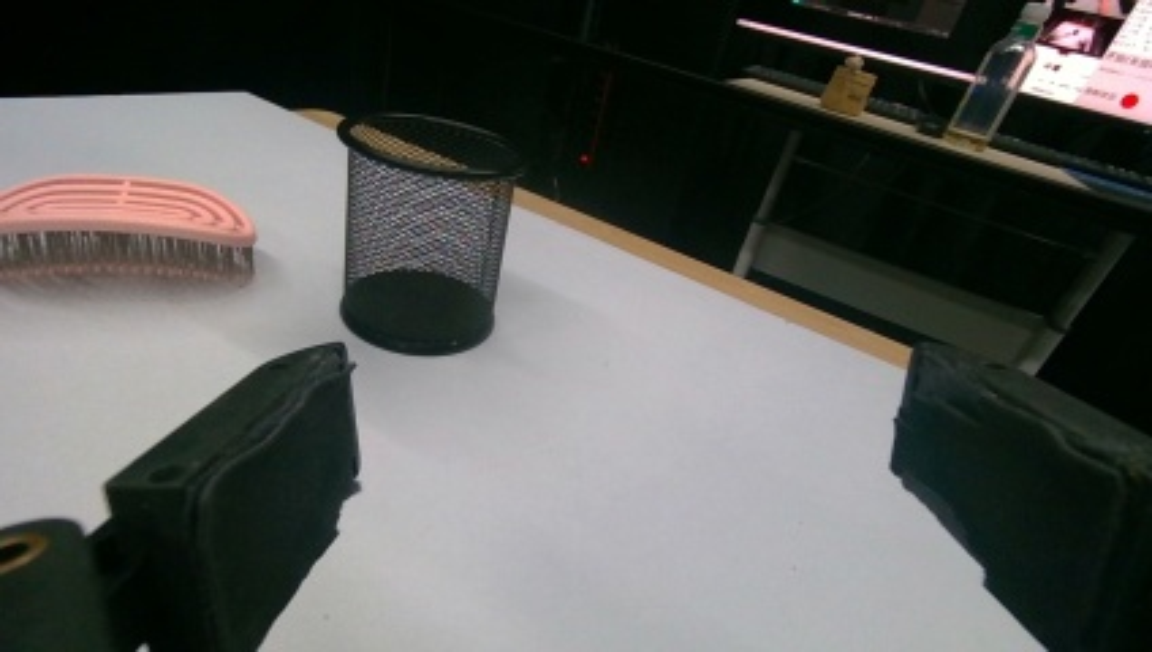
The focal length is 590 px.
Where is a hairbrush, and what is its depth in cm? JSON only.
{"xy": [107, 224], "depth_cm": 27.4}
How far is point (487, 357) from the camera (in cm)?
31.1
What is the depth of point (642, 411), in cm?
30.0
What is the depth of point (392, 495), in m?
0.220
